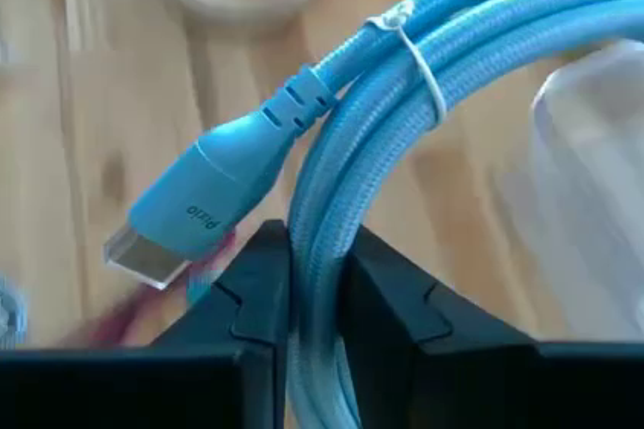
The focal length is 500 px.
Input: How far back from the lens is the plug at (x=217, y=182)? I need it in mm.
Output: about 100 millimetres
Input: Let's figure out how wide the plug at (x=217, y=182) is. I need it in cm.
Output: about 1.8 centimetres
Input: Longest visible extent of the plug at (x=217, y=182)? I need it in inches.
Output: about 2.3 inches
